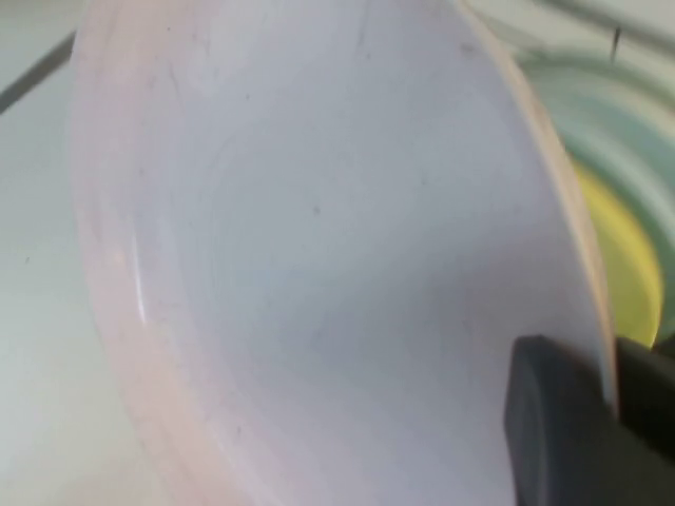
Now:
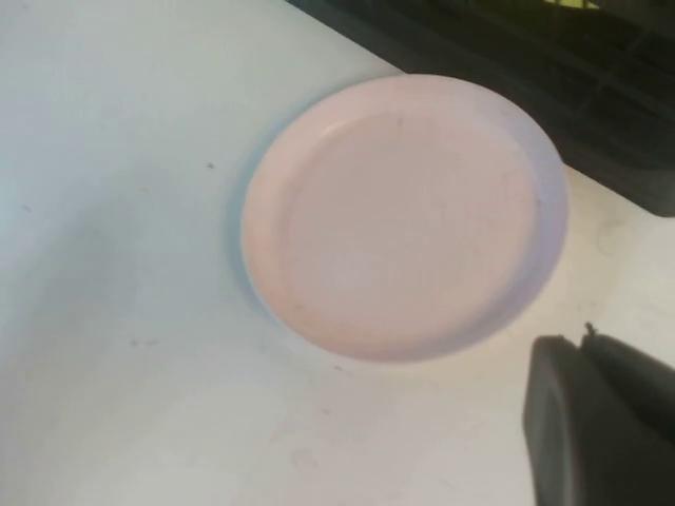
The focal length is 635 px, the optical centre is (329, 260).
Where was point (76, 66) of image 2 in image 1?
[73, 327]
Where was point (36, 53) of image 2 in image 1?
[38, 306]
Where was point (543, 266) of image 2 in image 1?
out of view
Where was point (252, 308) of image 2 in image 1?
out of view
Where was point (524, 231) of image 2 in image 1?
out of view
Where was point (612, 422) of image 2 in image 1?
on the gripper
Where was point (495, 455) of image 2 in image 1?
out of view
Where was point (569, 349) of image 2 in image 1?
on the gripper
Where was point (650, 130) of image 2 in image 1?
out of view
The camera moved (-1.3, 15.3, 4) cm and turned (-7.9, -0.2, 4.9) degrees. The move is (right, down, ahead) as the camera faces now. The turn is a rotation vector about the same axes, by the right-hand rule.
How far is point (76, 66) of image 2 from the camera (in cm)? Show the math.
Same point in image 1: (73, 327)
Lens distortion: small
Corrected for the turn = (73, 327) rotated by (7.9, 0.2, -4.9) degrees = (80, 261)
Parallax in y = 261 - 66 = 195 px
Pixels from centre = 261 - 260 = 1 px
Depth = (focal length * move down - pixels from centre * move ahead) / parallax = (635 * 15.3 - 1 * 4) / 195 = (9715.5 - 4) / 195 = 9711.5 / 195 = 49.8 cm
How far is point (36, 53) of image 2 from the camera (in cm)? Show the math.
Same point in image 1: (38, 306)
Lens distortion: small
Corrected for the turn = (38, 306) rotated by (7.9, 0.2, -4.9) degrees = (43, 243)
Parallax in y = 243 - 53 = 190 px
Pixels from centre = 243 - 260 = -17 px
Depth = (focal length * move down - pixels from centre * move ahead) / parallax = (635 * 15.3 - (-17) * 4) / 190 = (9715.5 - (-68)) / 190 = 9783.5 / 190 = 51.5 cm
